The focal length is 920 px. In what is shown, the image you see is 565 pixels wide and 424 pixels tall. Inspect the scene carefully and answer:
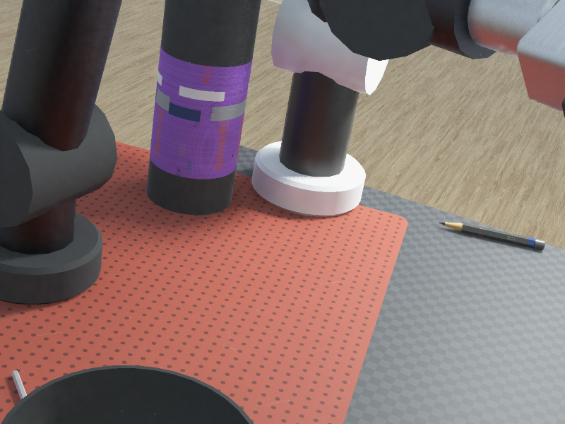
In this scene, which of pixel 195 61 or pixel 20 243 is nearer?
pixel 20 243

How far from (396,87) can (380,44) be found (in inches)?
148.68

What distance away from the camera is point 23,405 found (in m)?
0.545

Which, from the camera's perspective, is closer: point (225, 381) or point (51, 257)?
point (225, 381)

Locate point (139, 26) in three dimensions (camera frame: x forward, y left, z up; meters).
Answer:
(4.500, 0.699, 0.906)

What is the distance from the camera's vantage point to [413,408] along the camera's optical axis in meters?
0.699

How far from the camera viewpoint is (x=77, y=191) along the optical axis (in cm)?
72.9

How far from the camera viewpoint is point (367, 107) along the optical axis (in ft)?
13.147

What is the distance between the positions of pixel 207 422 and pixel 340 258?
0.323 m

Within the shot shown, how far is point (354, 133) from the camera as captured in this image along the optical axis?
3710 mm

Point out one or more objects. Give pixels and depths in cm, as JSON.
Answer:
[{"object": "pencil", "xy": [497, 235], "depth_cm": 96.3}]

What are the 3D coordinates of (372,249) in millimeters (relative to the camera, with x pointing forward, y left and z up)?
(906, -89, -37)

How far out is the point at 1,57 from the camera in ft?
12.593

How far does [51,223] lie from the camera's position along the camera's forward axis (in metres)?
0.731

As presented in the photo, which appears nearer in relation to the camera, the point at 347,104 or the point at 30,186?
the point at 30,186

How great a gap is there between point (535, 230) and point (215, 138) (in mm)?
2502

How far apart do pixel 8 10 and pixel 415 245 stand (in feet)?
12.768

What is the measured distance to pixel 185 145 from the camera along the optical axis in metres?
0.875
